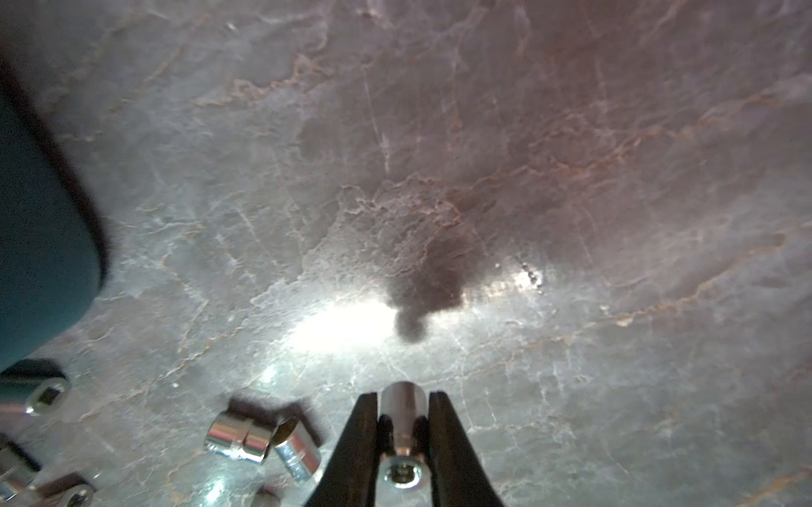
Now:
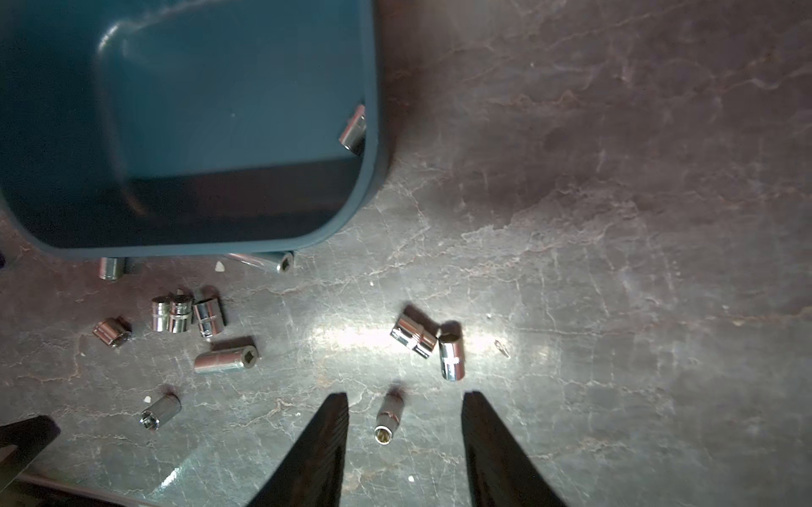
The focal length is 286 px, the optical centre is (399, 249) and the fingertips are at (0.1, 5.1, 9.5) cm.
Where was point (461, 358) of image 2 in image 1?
[307, 449]
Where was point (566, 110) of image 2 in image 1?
[311, 89]
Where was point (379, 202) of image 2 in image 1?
[129, 285]
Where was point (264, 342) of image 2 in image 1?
[93, 476]
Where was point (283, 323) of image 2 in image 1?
[102, 451]
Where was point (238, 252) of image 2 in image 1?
out of view
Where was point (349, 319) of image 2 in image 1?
[171, 429]
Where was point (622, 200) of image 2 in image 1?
[434, 204]
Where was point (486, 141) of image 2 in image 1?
[223, 166]
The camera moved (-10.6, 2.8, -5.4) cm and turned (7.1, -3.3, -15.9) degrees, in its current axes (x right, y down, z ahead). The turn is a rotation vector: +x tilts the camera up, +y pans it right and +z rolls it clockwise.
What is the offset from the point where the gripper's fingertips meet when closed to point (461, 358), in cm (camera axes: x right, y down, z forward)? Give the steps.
Match in image 1: (307, 449)
Lens distortion: small
Without the rotation = (307, 449) rotated by (-7.1, 3.3, 15.9) degrees = (257, 466)
Parallax in x = 257 - 461 = -204 px
Pixels from centre = 257 - 399 = -142 px
Depth = (focal length * move right - pixels from centre * move ahead) / parallax = (286 * (-10.6) - (-142) * (-5.4)) / (-204) = (-3031.6 - 766.8) / (-204) = -3798.4 / (-204) = 18.6 cm
Right of the camera ≈ 4.0 cm
Down from the camera ≈ 6.7 cm
Offset = (right, down, depth) - fingertips = (4.0, 6.7, 18.6) - (0.1, 5.1, 9.5) = (3.9, 1.6, 9.1) cm
Would closing now pinch that exact spot? no
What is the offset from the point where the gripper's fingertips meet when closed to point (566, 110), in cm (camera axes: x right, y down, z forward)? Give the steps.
Match in image 1: (311, 89)
Lens distortion: small
Without the rotation = (311, 89) rotated by (-7.1, 3.3, 15.9) degrees = (372, 120)
Parallax in x = 372 - 566 = -194 px
Pixels from centre = 372 - 399 = -27 px
Depth = (focal length * move right - pixels from centre * move ahead) / parallax = (286 * (-10.6) - (-27) * (-5.4)) / (-194) = (-3031.6 - 145.8) / (-194) = -3177.4 / (-194) = 16.4 cm
Right of the camera ≈ 9.6 cm
Down from the camera ≈ -7.4 cm
Offset = (right, down, depth) - fingertips = (9.6, -7.4, 16.4) - (0.1, 5.1, 9.5) = (9.5, -12.5, 6.9) cm
Would closing now pinch that exact spot? no
